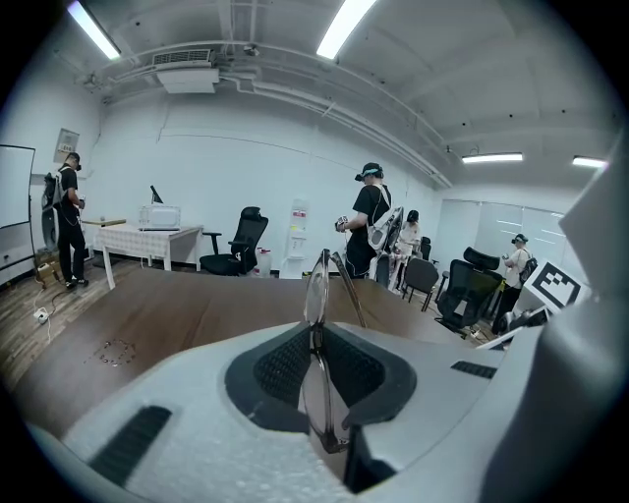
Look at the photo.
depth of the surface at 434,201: 3.47 meters
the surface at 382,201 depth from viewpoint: 1.16 meters
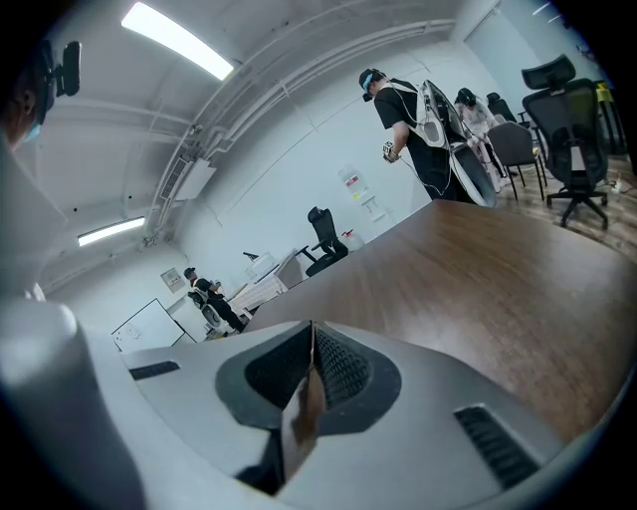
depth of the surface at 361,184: 2.01 meters
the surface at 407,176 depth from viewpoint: 1.96 meters
